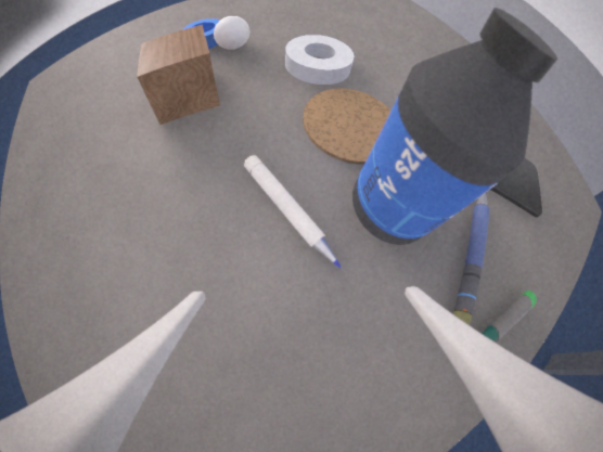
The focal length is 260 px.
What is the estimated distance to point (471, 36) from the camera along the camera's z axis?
1.361 feet

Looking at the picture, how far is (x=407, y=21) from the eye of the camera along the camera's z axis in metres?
0.314

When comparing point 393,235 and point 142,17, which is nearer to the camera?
point 393,235

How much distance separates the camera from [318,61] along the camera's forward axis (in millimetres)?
216

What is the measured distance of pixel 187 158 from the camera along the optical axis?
7.45 inches

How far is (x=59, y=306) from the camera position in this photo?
0.453 ft

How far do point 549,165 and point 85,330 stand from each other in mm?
517

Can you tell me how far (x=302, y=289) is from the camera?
6.41 inches

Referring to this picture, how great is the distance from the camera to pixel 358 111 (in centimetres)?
21.5

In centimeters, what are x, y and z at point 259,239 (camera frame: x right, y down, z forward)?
(-2.7, 0.9, 17.2)

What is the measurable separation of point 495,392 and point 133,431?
0.203m

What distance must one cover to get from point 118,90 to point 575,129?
76.4 centimetres

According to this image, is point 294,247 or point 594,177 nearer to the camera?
point 294,247

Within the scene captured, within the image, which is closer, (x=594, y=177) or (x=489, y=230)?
(x=489, y=230)

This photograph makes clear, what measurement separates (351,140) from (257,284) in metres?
0.132

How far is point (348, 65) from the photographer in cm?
21.8

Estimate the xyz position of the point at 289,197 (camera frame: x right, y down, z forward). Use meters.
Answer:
(-0.008, -0.018, 0.172)
